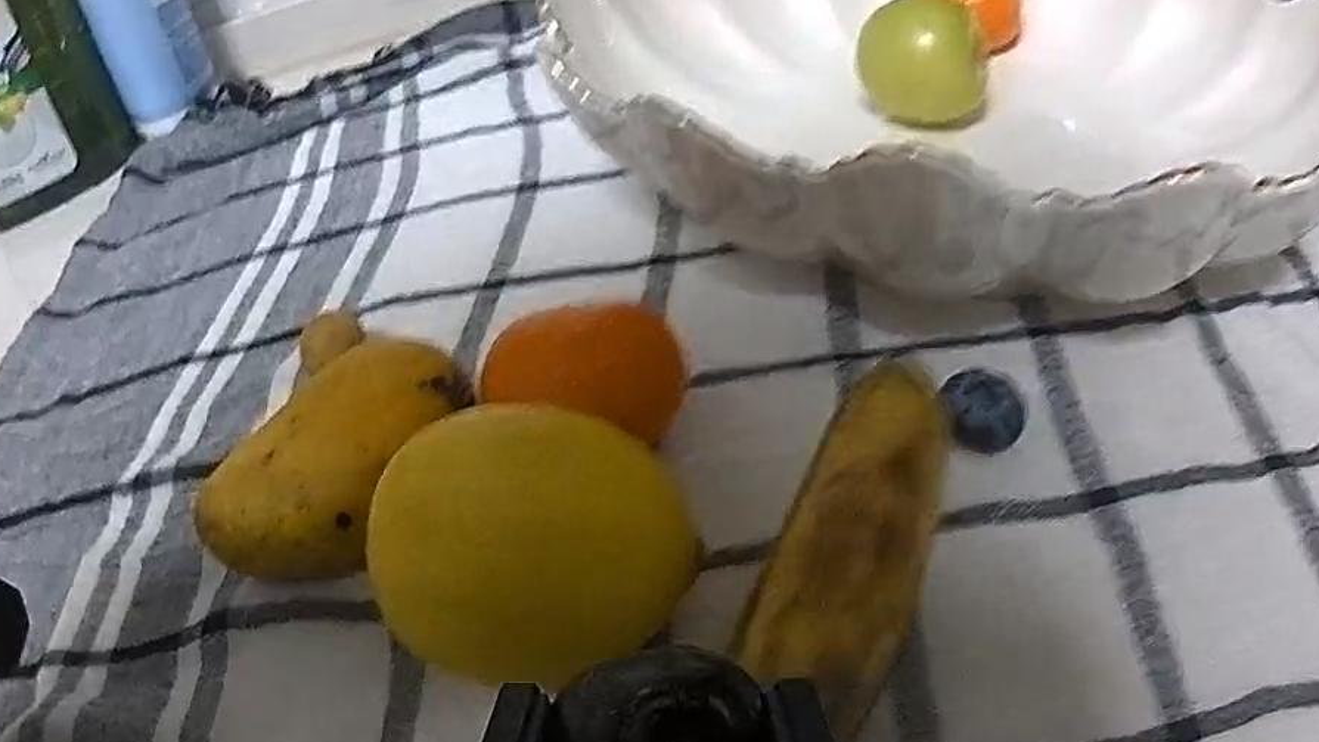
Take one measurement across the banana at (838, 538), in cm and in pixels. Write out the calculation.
Actual span: about 3.0 cm
Edge pixels: (787, 515), (924, 577)
Span in the image = sqrt((924 - 787)^2 + (577 - 515)^2) = 150 px
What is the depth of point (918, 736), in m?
0.16
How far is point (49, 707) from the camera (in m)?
0.20
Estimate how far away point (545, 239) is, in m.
0.30
